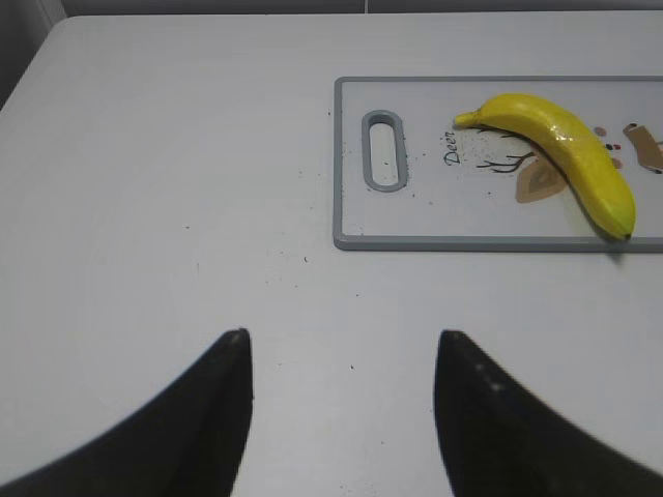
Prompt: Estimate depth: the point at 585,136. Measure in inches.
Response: 17.1

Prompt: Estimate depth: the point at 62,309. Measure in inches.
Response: 15.0

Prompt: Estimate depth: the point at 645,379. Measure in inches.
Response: 13.6

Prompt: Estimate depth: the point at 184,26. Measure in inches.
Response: 24.2

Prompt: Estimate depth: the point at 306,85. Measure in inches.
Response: 21.4

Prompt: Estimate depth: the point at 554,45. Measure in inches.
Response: 22.9

